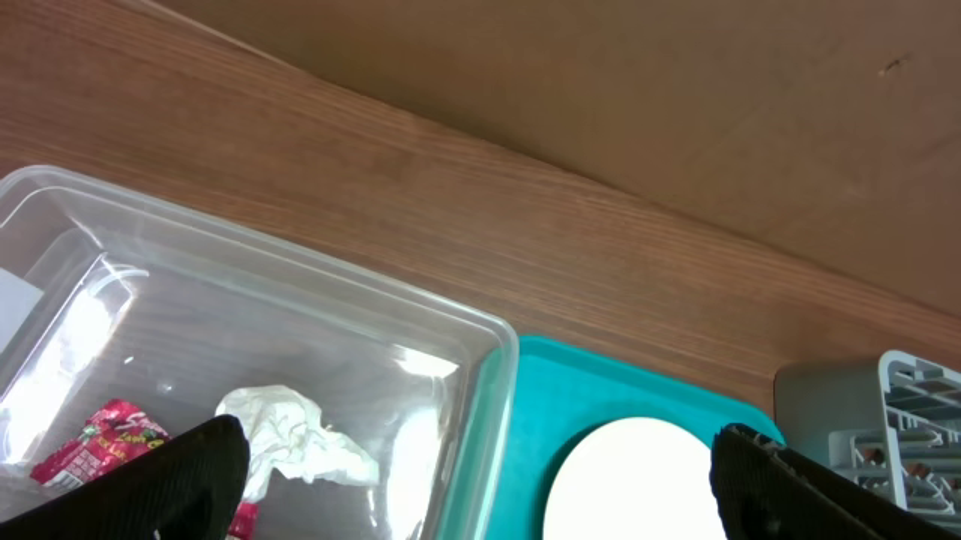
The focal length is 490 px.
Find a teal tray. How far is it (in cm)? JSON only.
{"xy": [581, 390], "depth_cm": 43.1}
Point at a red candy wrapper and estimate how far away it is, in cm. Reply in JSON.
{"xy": [122, 434], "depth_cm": 30.4}
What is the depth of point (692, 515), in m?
0.42
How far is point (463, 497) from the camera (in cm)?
34.0
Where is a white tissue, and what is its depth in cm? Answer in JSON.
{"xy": [295, 447], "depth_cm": 31.3}
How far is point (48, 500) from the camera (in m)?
0.30
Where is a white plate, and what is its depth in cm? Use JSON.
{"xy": [632, 482], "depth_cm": 41.2}
